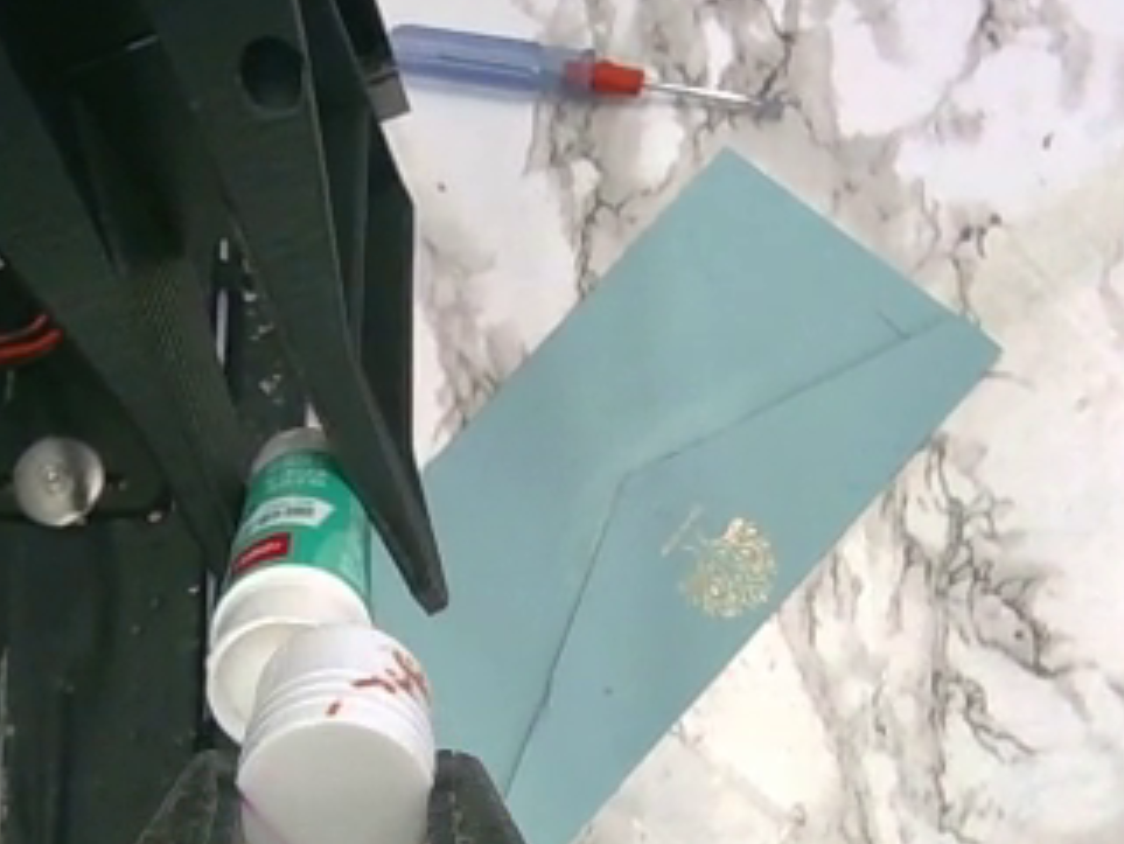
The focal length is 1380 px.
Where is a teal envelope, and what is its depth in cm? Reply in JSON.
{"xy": [674, 457], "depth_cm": 42.8}
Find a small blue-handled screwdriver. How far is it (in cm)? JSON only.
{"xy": [442, 54], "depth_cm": 45.5}
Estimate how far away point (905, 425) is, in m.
0.424
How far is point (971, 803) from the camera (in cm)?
39.8
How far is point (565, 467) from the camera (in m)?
0.431
